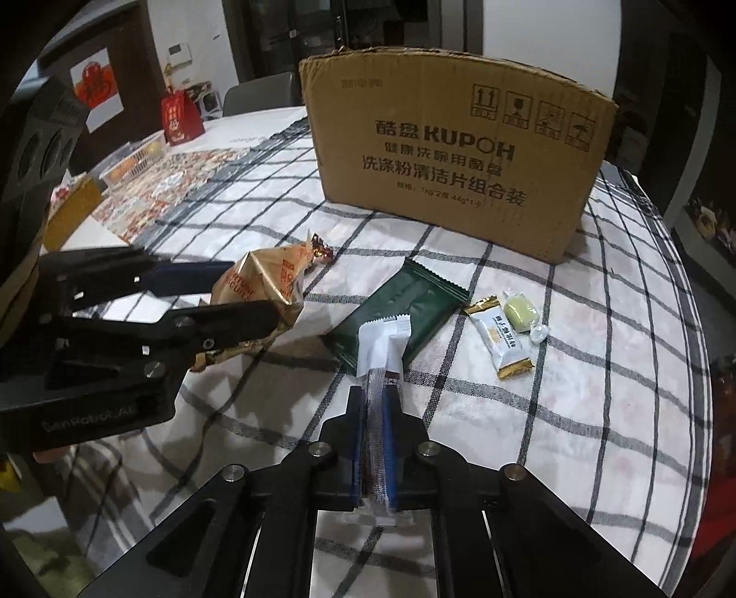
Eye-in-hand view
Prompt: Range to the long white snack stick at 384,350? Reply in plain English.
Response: Its depth is about 13.6 cm.

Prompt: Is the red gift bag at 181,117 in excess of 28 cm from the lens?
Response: Yes

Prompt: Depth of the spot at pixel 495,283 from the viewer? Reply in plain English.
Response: Roughly 19.8 cm from the viewpoint.

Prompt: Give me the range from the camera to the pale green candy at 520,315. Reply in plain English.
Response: Somewhere near 17.0 cm.

